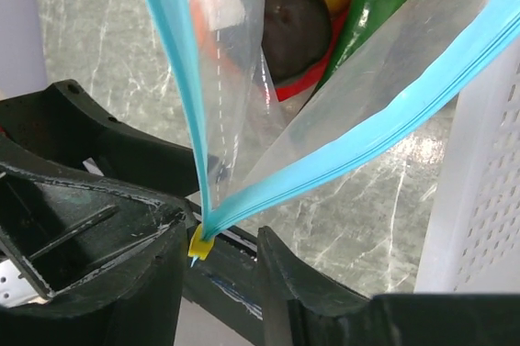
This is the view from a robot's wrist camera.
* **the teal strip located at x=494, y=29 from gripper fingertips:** 10.9 cm
